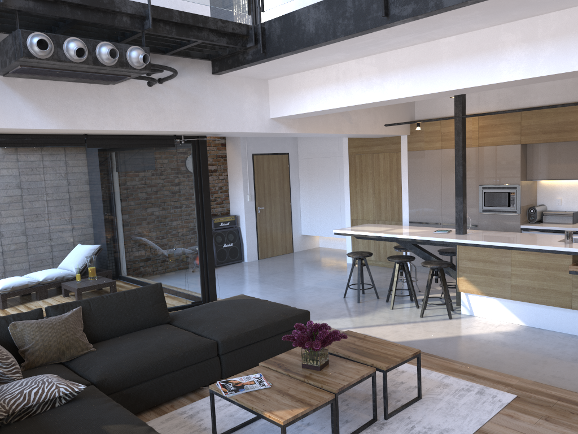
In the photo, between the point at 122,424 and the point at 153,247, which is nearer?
the point at 122,424

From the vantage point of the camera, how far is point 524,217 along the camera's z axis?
279 inches

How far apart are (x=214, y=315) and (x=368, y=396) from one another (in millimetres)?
1542

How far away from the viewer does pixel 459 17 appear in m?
3.70

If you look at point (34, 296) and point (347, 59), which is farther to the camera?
point (34, 296)

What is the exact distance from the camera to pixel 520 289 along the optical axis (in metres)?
5.35

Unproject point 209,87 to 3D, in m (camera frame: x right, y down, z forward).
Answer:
(-0.85, -1.47, 5.39)

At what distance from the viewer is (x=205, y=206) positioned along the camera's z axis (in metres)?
6.03

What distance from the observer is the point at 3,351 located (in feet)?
10.0

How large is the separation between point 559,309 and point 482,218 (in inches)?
95.4

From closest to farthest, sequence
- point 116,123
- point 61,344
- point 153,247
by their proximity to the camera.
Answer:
point 61,344 < point 116,123 < point 153,247

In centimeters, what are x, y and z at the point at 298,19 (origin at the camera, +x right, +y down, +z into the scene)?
(8, -181, 441)

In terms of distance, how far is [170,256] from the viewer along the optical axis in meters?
5.93

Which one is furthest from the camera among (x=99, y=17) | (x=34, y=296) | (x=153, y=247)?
(x=153, y=247)

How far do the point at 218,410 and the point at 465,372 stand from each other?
1.90 m

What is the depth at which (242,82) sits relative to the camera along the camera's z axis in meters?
5.69

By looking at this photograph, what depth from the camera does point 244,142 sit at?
972 cm

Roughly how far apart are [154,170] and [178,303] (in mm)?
1595

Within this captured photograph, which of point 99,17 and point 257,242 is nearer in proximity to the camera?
point 99,17

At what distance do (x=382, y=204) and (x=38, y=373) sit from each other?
6.43 meters

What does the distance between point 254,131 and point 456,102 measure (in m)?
2.44

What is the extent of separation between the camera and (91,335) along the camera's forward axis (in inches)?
150

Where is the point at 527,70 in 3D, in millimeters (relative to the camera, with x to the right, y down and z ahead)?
(1835, -1182, 3851)
